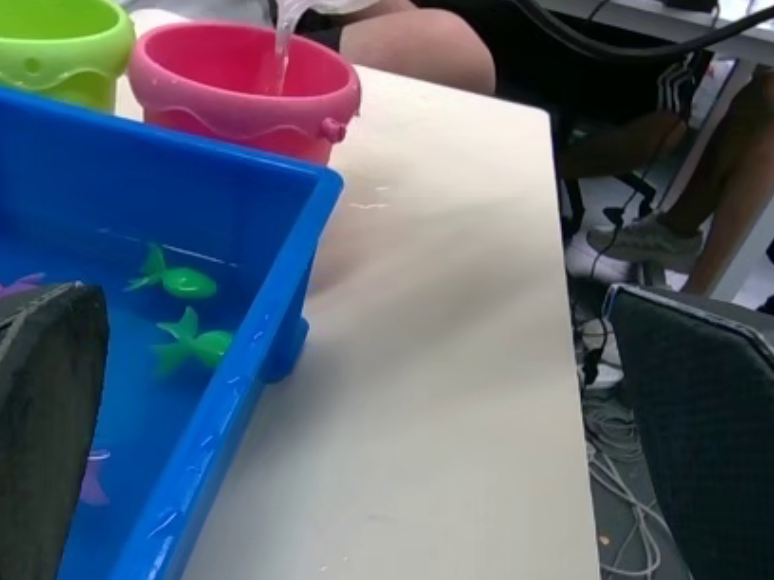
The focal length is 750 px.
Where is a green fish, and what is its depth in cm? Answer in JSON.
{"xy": [186, 283], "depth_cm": 32.9}
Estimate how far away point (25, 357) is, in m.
0.068
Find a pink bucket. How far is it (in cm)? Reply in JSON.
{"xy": [221, 61], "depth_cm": 40.9}
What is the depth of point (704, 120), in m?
1.371
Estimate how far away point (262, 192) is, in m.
0.308
